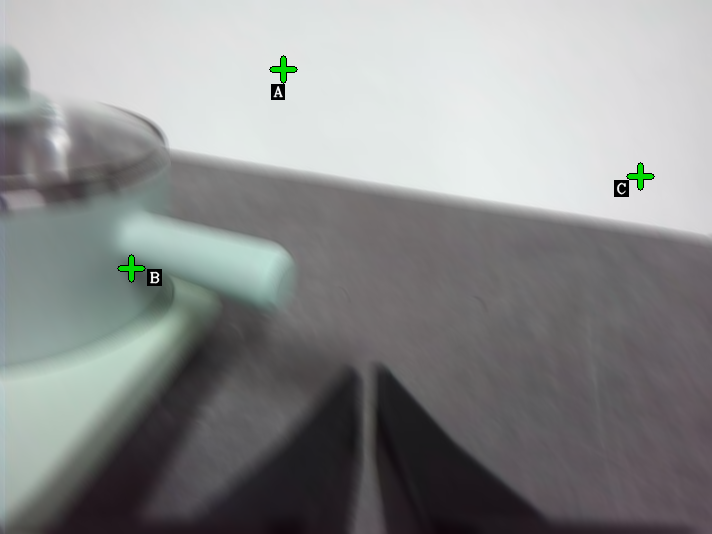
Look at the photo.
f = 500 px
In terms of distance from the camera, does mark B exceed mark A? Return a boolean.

False

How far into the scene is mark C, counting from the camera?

Approx. 69.2 cm

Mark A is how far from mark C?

Approx. 51.2 cm

